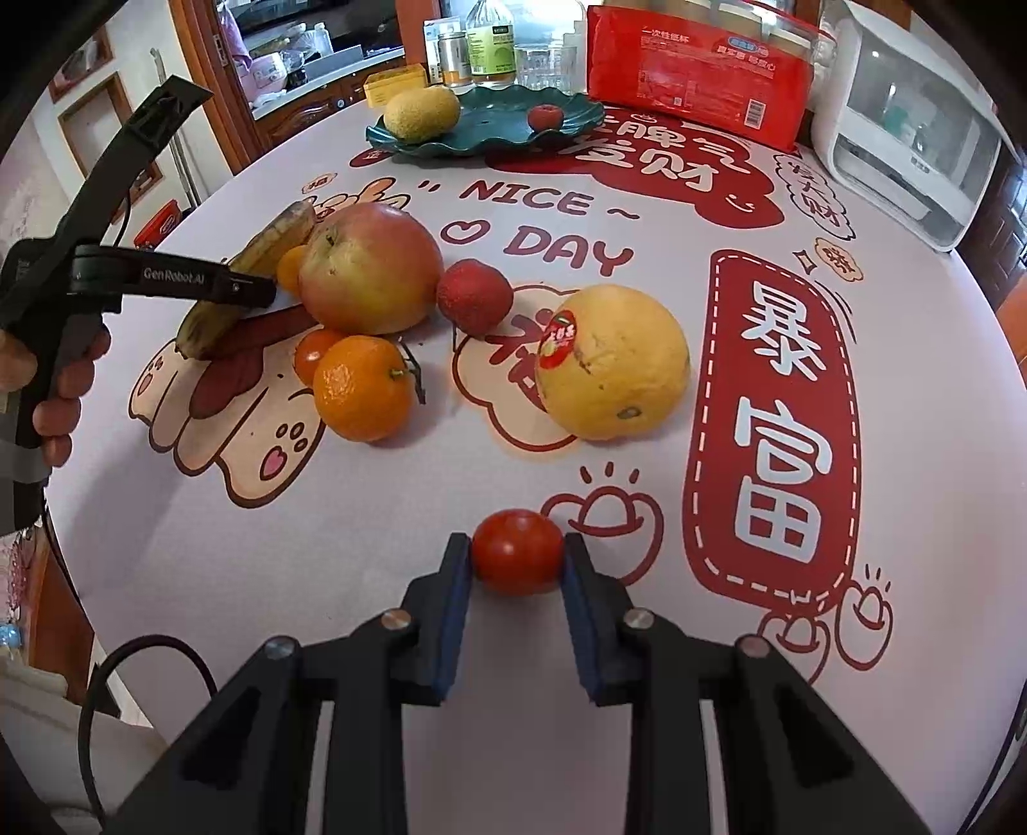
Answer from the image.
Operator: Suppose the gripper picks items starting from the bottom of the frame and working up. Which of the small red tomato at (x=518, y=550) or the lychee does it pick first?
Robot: the small red tomato
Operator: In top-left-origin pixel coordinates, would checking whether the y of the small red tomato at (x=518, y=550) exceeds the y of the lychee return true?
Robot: yes
